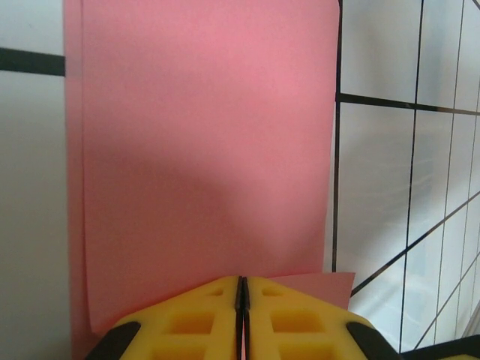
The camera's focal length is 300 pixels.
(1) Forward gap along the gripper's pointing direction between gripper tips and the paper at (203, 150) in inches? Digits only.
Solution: 0.4
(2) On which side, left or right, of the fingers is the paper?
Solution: left
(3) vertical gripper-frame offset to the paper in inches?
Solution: 1.7 up
